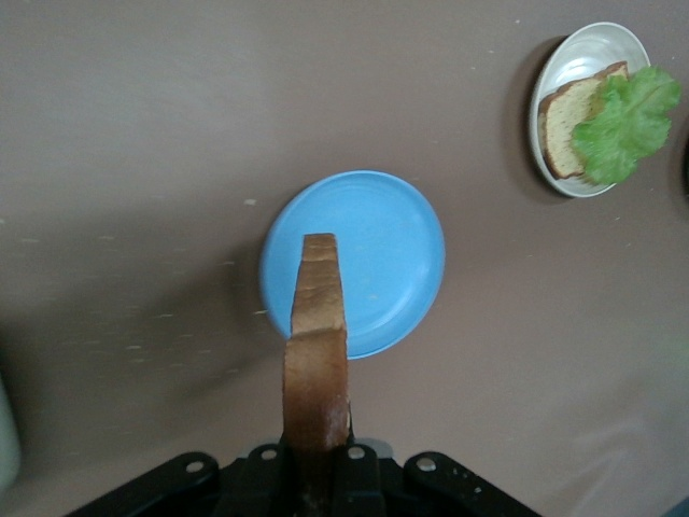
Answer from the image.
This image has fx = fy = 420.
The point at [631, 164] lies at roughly 529 millimetres from the camera.
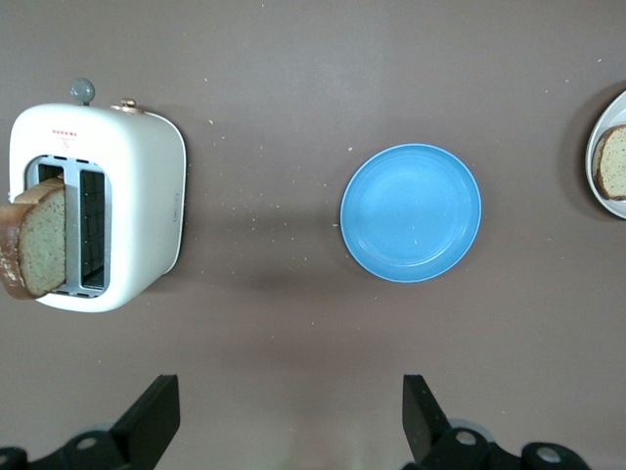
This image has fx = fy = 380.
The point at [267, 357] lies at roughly 617 millimetres from the camera.
